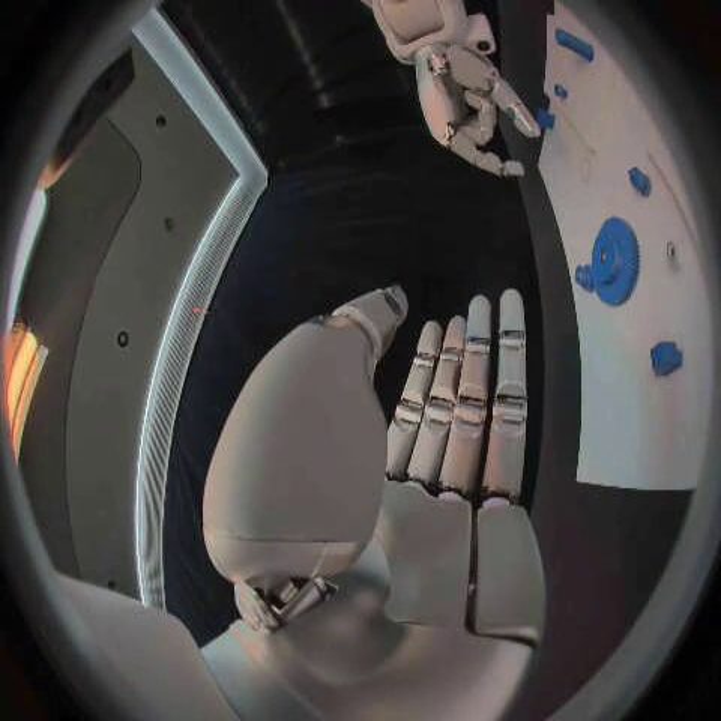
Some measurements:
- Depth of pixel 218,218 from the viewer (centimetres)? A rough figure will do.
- approximately 118cm
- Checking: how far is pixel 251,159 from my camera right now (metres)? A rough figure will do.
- approximately 1.39m
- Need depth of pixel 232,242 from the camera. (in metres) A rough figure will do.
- approximately 1.25m
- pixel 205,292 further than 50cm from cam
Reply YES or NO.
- YES
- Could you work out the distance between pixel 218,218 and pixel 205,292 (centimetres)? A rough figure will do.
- approximately 51cm
